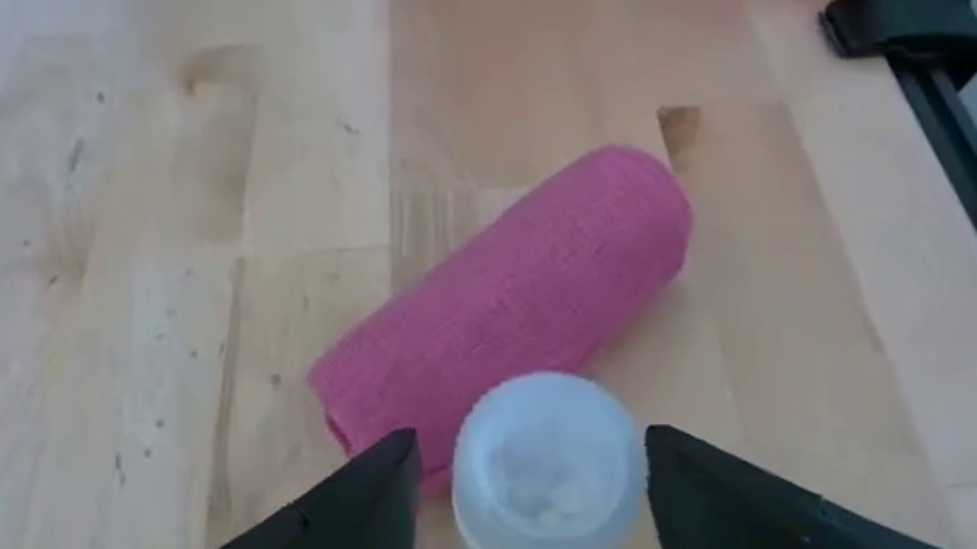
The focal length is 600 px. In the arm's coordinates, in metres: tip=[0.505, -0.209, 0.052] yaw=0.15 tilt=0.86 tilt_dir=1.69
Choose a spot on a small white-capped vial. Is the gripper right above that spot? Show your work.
Small white-capped vial: pixel (548, 477)
Where the gripper would land: (533, 446)
Error right in the image ≈ 0.001 m
Error up in the image ≈ -0.009 m
Image right, in the arm's axes = (cos(yaw), sin(yaw)) = (cos(0.15), sin(0.15)) = (0.989, 0.149)
Image up, in the arm's axes = (-sin(yaw), cos(yaw)) = (-0.149, 0.989)
Move = error right * image right + error up * image up = 0.001 * (0.989, 0.149) + (-0.009) * (-0.149, 0.989) = (0.002, -0.009) m
Target = tip + move = (0.505, -0.209) + (0.002, -0.009) = (0.507, -0.218) m
Length of the move = sqrt(0.002^2 + (-0.009)^2) = 0.009 m
Lined up (within 0.02 m)? 0.009 < 0.02, so yes
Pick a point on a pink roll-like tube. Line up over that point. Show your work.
Pink roll-like tube: pixel (520, 300)
Where the gripper would land: (533, 446)
Error right in the image ≈ 0.000 m
Error up in the image ≈ 0.038 m
Image right, in the arm's axes = (cos(yaw), sin(yaw)) = (cos(0.15), sin(0.15)) = (0.989, 0.149)
Image up, in the arm's axes = (-sin(yaw), cos(yaw)) = (-0.149, 0.989)
Move = error right * image right + error up * image up = 0.000 * (0.989, 0.149) + 0.038 * (-0.149, 0.989) = (-0.006, 0.038) m
Target = tip + move = (0.505, -0.209) + (-0.006, 0.038) = (0.499, -0.171) m
Length of the move = sqrt((-0.006)^2 + 0.038^2) = 0.038 m
Lined up already (within 0.02 m)? 0.038 >= 0.02, so no
